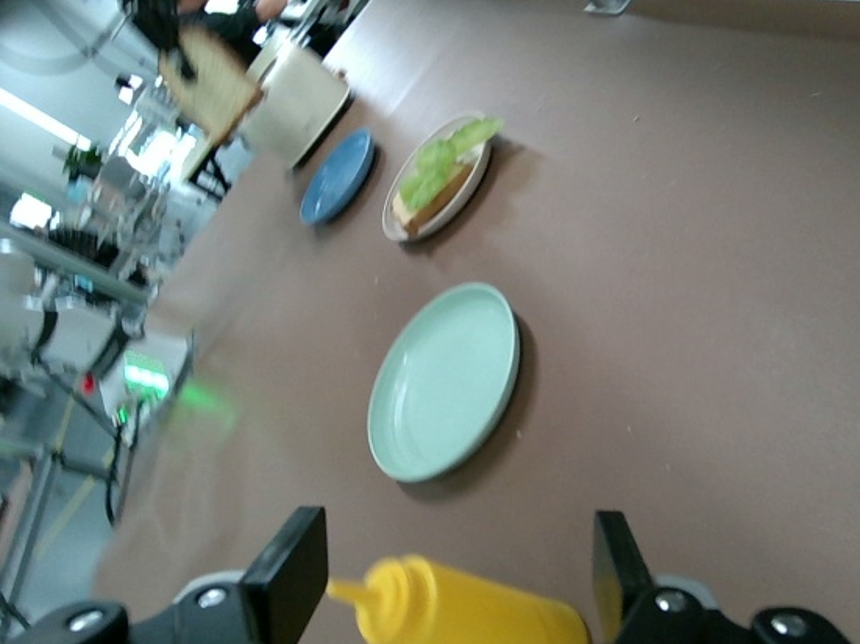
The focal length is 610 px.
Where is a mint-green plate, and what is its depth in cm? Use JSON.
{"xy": [445, 381], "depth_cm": 58.9}
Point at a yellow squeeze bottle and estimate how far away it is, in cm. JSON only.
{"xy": [428, 615], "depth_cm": 29.0}
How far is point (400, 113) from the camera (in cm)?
107.7
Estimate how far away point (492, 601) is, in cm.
32.4
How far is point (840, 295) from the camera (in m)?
0.369
